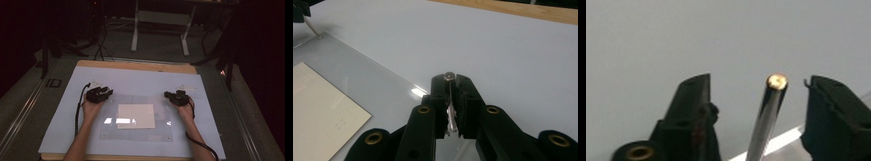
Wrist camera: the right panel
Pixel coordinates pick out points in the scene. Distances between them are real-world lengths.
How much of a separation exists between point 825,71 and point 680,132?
145 millimetres

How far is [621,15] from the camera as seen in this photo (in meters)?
0.213

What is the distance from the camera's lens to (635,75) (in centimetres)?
17.7

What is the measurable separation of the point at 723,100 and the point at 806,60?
0.065 meters

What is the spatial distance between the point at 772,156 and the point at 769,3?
13.2 cm

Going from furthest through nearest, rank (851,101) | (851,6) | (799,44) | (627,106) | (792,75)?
(851,6) → (799,44) → (792,75) → (627,106) → (851,101)

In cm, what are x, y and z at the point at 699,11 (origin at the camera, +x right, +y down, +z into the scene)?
(-2.1, -4.9, 22.7)

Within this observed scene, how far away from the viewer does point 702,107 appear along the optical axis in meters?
0.086

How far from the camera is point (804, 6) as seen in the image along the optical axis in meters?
0.248

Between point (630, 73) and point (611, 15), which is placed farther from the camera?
point (611, 15)

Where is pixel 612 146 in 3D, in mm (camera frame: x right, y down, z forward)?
(-53, 31, 145)

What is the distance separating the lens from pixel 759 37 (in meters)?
0.214

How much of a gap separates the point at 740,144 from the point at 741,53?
0.220ft

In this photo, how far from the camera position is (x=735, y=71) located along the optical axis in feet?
0.621

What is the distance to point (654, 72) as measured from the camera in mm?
181

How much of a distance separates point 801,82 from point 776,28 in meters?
0.052

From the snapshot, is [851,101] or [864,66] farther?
[864,66]

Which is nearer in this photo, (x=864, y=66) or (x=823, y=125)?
(x=823, y=125)

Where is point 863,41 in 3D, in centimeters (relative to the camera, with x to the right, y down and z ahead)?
(9.5, -2.7, 22.5)

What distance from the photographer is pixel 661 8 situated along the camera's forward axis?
223 mm

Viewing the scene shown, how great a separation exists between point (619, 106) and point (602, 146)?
25mm

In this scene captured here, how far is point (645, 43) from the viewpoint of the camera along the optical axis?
0.197 m

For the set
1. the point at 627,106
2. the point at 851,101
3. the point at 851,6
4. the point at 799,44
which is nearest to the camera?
the point at 851,101
